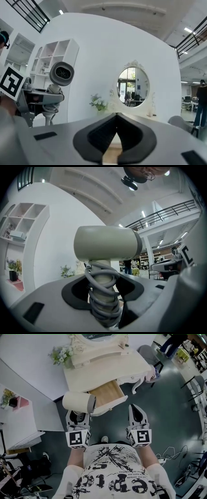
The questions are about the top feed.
Operator: what's the gap in depth from the point at 157,59 to the point at 113,34
1. 5 centimeters
2. 11 centimeters
3. 23 centimeters
Robot: 3. 23 centimeters
Operator: Judging from the image, how far is the point at 142,83 from the point at 125,61?
1. 65 centimeters
2. 161 centimeters
3. 102 centimeters
4. 41 centimeters
Robot: 4. 41 centimeters
Operator: How far is the point at 175,36 from me, looking through this camera?
1. 25 centimeters
2. 56 centimeters
3. 266 centimeters
4. 122 centimeters
Robot: 3. 266 centimeters
Operator: What's the range from the camera to the point at 125,61?
1. 93 centimeters
2. 50 centimeters
Robot: 1. 93 centimeters
